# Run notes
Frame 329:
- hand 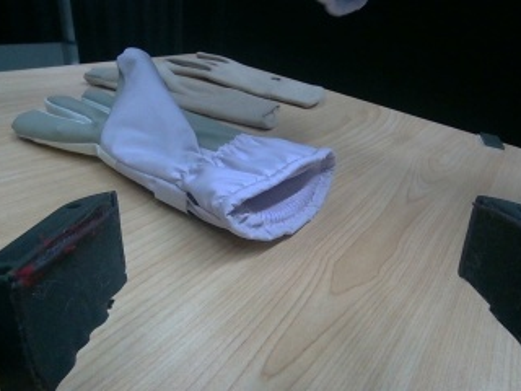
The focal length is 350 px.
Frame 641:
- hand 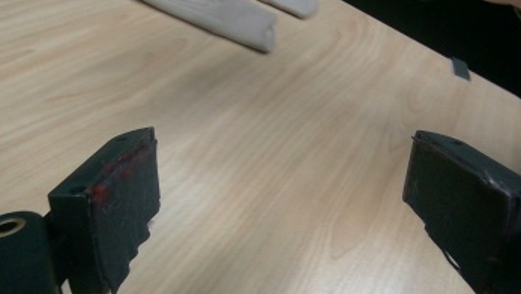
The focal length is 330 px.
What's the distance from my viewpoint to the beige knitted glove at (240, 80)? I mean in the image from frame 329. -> Approximately 486 millimetres.
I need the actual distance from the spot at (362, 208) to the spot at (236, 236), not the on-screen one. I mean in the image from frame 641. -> Roughly 99 millimetres.
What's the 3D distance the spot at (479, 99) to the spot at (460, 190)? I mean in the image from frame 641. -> It's about 387 millimetres.
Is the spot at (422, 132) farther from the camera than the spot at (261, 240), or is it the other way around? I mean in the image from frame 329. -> Looks like the spot at (422, 132).
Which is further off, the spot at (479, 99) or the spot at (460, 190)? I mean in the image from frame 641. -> Probably the spot at (479, 99).
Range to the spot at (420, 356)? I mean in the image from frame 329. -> The spot at (420, 356) sits about 155 millimetres away.
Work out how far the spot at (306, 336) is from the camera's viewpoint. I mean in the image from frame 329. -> I'd estimate 156 millimetres.
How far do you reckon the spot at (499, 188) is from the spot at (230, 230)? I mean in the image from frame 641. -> That's roughly 160 millimetres.
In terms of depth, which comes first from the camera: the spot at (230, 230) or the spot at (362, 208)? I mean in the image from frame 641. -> The spot at (230, 230) is closer.
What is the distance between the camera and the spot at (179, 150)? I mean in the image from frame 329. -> 229 millimetres or so.
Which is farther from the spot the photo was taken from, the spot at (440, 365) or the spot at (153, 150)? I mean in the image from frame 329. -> The spot at (153, 150) is the farther one.
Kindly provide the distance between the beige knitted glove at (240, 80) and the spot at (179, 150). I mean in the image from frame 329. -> About 288 millimetres apart.
